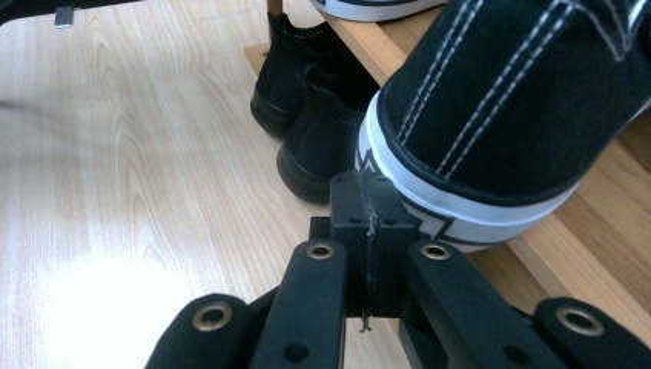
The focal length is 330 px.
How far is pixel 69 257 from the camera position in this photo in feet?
0.966

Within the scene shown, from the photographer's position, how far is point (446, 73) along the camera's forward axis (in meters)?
0.115

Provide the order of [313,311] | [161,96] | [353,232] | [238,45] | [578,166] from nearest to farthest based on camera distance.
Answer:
[313,311]
[353,232]
[578,166]
[161,96]
[238,45]

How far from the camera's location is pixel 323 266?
6.9 centimetres

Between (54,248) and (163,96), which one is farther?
(163,96)

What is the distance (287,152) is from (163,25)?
0.346 meters

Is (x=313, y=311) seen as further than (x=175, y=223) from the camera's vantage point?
No

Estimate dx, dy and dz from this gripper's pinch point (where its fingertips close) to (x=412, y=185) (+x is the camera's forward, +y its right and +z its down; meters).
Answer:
(0.015, 0.024, -0.006)

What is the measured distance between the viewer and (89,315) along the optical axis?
26.9 centimetres

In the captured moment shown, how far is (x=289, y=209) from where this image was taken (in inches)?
13.36

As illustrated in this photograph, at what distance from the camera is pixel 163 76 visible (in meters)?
0.434

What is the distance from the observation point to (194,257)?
0.303 meters

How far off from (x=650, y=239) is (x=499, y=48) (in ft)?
0.418

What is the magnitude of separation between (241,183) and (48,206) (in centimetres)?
18.4

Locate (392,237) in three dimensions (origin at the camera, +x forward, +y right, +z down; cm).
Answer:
(8.0, 1.6, 1.3)

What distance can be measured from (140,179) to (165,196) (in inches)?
1.41

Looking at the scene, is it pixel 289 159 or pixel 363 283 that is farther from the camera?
pixel 289 159

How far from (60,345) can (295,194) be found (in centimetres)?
22.1

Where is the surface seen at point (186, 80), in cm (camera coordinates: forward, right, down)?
(43.3, -18.0, -13.4)

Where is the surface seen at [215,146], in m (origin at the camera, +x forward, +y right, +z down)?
(0.377, -0.124, -0.042)

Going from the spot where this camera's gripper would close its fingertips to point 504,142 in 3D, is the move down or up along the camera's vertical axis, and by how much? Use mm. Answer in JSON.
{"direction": "up", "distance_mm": 21}

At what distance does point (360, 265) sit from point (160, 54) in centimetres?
48.5

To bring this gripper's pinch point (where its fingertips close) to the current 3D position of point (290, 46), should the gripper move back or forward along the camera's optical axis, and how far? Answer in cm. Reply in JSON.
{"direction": "forward", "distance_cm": 18.3}

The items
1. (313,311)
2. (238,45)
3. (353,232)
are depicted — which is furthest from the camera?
(238,45)

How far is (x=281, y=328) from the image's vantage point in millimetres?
54

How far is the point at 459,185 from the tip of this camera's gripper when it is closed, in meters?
0.043

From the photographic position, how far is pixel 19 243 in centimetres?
29.8
